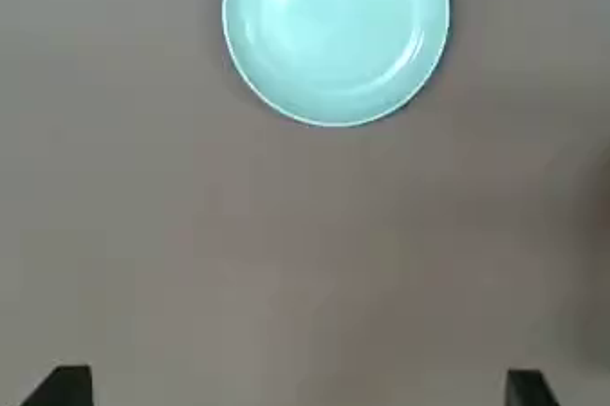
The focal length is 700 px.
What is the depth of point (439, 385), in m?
0.718
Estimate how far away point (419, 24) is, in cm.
62.9
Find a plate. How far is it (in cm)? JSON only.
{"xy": [334, 8], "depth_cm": 63.0}
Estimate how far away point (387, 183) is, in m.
0.673
